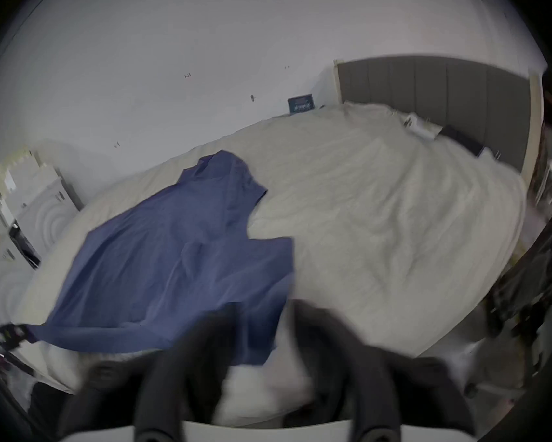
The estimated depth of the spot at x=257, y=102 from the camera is 40 in.
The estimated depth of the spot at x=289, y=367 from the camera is 5 in.
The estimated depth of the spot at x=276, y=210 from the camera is 13 in.
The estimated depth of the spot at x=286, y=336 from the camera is 6 in.
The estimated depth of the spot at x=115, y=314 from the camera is 8 in.
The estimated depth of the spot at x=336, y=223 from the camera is 11 in.
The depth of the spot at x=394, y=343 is 5 in.
